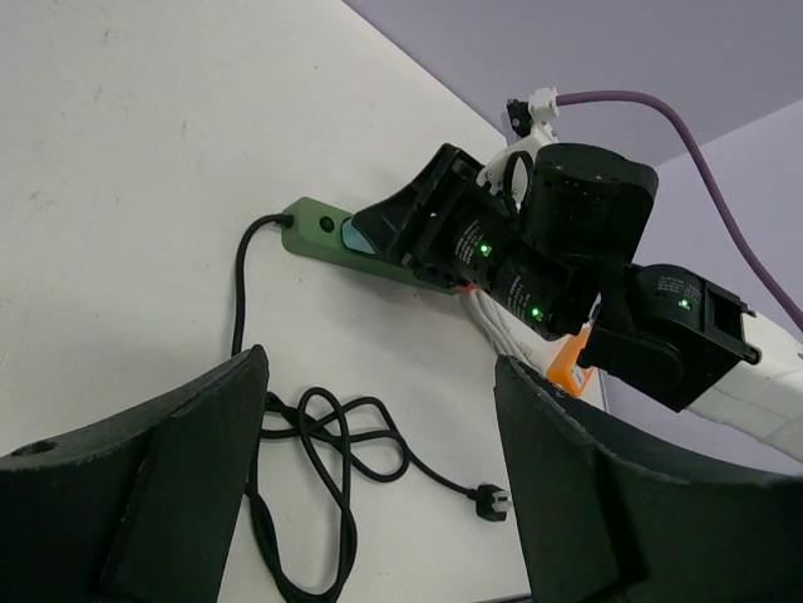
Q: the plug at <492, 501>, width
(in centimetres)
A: Around 3.9 cm, I'd say.
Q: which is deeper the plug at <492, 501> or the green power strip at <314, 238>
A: the plug
